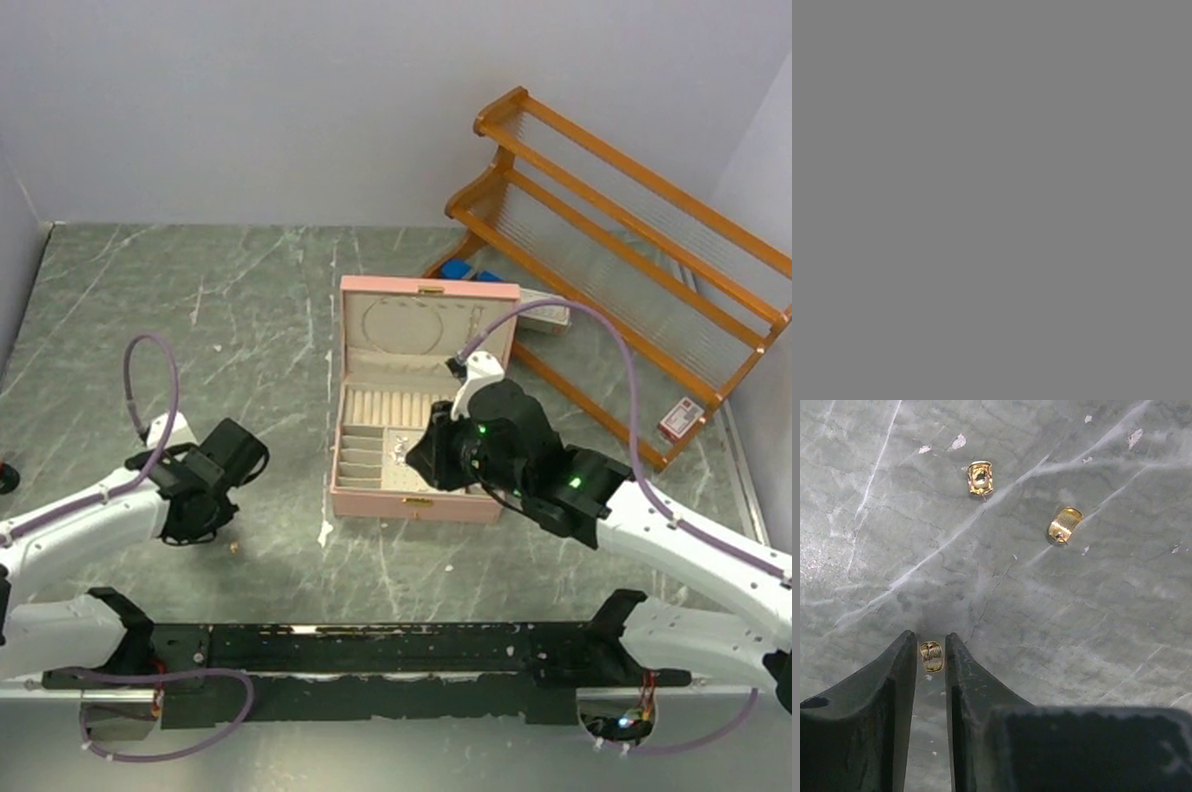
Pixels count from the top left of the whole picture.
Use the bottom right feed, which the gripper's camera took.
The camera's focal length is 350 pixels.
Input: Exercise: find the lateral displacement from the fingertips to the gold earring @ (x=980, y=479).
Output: Right 19mm.
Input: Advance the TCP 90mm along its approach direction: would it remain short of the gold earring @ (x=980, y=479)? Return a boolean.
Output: False
